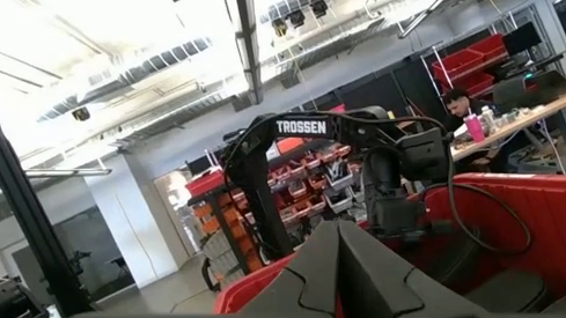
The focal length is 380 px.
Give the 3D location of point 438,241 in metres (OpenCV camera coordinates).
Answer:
(0.237, 0.126, 0.557)

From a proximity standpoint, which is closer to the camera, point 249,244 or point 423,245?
point 423,245

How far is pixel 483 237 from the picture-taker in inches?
22.34

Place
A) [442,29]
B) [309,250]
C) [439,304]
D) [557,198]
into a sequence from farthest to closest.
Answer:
[442,29]
[557,198]
[309,250]
[439,304]

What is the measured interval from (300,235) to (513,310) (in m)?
2.04

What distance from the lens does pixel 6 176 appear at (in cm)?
66.8

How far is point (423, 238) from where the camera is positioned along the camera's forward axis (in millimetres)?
536

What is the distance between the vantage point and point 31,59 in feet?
11.45

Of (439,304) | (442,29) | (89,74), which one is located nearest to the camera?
(439,304)

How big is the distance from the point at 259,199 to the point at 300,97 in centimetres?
459.9

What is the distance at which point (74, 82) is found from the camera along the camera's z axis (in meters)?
3.83

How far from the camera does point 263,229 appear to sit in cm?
72.4

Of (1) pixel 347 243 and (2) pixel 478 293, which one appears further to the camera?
(2) pixel 478 293

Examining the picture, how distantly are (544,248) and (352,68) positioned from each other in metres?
4.96

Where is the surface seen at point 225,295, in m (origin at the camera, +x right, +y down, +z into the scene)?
(-0.083, 0.198, 0.536)

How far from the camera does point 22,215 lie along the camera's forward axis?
66.8cm

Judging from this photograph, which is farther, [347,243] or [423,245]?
[423,245]

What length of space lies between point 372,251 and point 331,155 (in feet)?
7.74

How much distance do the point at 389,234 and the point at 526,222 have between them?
0.17 m

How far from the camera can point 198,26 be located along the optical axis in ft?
12.64

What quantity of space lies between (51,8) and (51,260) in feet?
9.97

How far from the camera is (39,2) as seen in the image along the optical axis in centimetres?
287.7

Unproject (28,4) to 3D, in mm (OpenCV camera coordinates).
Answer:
(-1869, -1137, 2833)
